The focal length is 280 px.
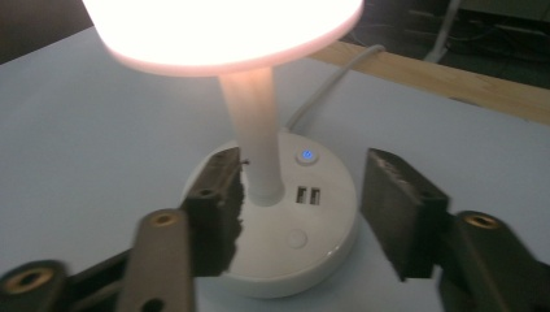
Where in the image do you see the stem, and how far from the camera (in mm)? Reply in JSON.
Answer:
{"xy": [254, 137], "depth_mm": 136}

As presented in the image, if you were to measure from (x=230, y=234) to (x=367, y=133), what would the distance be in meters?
0.208

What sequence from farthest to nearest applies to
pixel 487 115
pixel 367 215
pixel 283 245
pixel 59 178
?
1. pixel 487 115
2. pixel 59 178
3. pixel 283 245
4. pixel 367 215

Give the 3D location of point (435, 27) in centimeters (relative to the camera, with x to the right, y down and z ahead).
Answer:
(106.1, -84.2, 184.7)

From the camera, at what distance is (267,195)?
17.3cm

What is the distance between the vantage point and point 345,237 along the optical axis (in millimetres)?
162

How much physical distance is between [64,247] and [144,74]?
0.748 ft

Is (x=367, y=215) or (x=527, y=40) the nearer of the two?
(x=367, y=215)

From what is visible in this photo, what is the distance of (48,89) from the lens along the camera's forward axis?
0.343 meters

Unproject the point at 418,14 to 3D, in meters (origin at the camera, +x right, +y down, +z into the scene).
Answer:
(1.007, -0.984, 1.959)

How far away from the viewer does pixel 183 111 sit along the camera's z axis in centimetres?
29.9

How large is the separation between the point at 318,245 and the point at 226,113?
17.8 cm

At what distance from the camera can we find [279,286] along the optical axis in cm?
15.2

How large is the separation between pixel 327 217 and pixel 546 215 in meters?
0.159

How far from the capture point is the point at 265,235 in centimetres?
16.4

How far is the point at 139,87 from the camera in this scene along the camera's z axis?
13.17 inches

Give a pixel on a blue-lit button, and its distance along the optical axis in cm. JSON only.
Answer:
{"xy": [306, 156], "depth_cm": 20.2}

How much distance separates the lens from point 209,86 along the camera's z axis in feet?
1.074

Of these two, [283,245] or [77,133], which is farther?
[77,133]
